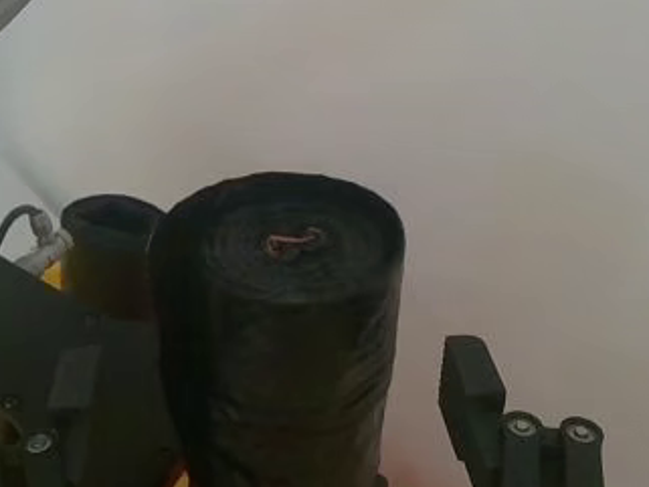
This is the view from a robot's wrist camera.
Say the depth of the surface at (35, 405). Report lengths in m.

Around 0.202 meters.

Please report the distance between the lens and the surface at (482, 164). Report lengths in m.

Around 0.306 meters.

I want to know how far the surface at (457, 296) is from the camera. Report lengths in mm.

Around 331 millimeters.

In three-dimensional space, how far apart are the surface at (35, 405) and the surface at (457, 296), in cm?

Around 18.3 centimeters.

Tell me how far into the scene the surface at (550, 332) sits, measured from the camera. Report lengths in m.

Around 0.301 meters.

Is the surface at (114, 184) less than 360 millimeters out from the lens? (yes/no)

No.

